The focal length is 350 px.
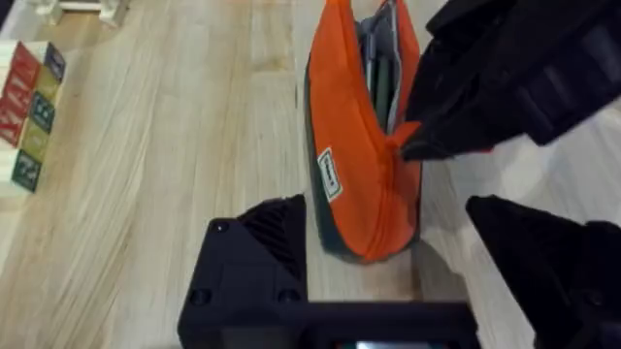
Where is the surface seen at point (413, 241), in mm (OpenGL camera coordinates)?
(87, -52, -288)

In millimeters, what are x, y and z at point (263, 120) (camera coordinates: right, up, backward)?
(-42, 55, -338)

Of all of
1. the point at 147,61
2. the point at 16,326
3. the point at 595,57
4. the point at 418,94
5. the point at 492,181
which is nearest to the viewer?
the point at 595,57

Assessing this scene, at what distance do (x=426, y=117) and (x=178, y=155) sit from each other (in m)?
0.228

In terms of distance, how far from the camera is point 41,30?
15.06 inches

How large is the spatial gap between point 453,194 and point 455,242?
0.044 meters

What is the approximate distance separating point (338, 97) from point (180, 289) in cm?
18.2

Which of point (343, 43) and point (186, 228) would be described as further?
point (186, 228)

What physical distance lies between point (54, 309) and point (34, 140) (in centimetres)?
14.5

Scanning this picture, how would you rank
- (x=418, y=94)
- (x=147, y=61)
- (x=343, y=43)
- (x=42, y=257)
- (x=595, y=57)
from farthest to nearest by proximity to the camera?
(x=147, y=61) > (x=42, y=257) > (x=343, y=43) > (x=418, y=94) > (x=595, y=57)

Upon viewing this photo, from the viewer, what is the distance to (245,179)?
0.309 meters

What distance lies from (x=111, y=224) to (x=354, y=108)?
8.52 inches

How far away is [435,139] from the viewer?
0.158 meters

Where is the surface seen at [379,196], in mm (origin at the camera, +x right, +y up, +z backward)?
(43, -11, -212)

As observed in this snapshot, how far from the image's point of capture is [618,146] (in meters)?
0.339

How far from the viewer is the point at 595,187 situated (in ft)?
1.042

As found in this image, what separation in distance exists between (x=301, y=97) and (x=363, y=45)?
78 mm

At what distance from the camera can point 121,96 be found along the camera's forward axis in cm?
34.6

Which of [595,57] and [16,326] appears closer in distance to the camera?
[595,57]

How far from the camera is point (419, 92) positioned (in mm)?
184

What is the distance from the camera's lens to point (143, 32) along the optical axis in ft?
1.266

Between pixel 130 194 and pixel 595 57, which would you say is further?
pixel 130 194

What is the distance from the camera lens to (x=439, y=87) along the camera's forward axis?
0.174 metres
